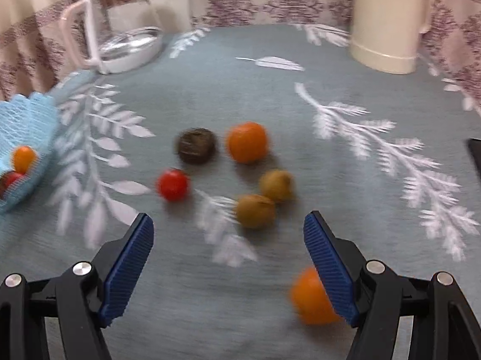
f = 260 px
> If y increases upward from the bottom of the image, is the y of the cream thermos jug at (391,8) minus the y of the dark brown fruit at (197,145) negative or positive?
Positive.
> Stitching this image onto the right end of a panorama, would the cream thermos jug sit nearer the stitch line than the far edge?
No.
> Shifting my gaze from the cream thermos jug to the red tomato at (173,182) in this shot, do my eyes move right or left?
Left.
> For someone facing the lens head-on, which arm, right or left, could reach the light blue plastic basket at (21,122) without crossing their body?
Right.
